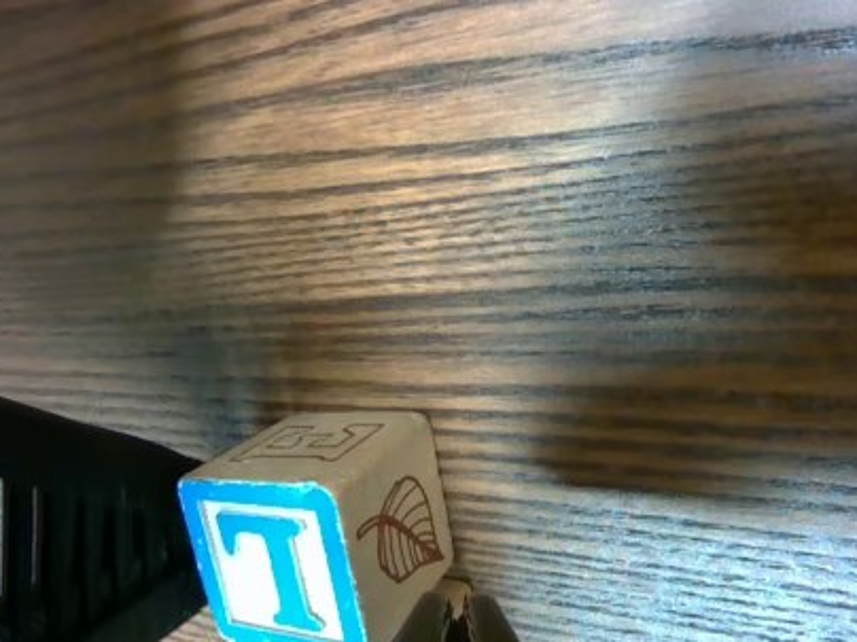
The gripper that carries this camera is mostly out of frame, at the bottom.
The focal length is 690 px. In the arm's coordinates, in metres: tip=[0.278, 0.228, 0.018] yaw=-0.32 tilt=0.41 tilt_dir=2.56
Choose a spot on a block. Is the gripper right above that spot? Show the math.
Block: at (312, 507)
Spot straight below the gripper: (518, 530)
Gap right in the picture ≈ -0.020 m
Gap up in the picture ≈ 0.016 m
Picture right, in the arm's axes = (cos(yaw), sin(yaw)) = (cos(-0.32), sin(-0.32)) = (0.949, -0.315)
Picture up, in the arm's axes = (-sin(yaw), cos(yaw)) = (0.315, 0.949)
Move = gap right × picture right + gap up × picture up = -0.020 × (0.949, -0.315) + 0.016 × (0.315, 0.949) = (-0.014, 0.021) m
Goal = tip + move = (0.278, 0.228) + (-0.014, 0.021) = (0.264, 0.249) m
Length of the move = √((-0.014)² + 0.021²) = 0.025 m
Lined up (within 0.02 m)? 0.025 ≥ 0.02, so no
